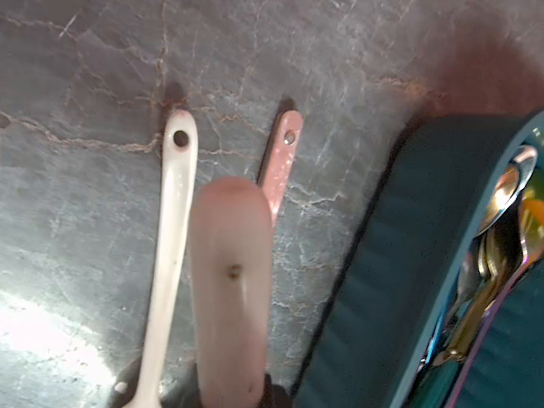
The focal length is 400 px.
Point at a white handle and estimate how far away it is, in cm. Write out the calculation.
Location: (181, 138)
Endpoints: (154, 398), (183, 110)
Span in the image = √((183 − 154)² + (398 − 110)²) = 289 px
True span ≈ 12.5 cm
Depth = focal length × true span / span in the image = 400 × 12.5 / 289 = 17.3 cm
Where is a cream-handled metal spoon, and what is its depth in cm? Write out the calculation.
Location: (236, 321)
Endpoints: (197, 356), (266, 356)
Span in the image = 266 − 197 = 69 px
True span ≈ 1.3 cm
Depth = focal length × true span / span in the image = 400 × 1.3 / 69 = 7.5 cm
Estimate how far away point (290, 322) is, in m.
0.22
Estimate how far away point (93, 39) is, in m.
0.15
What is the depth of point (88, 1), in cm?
14.5
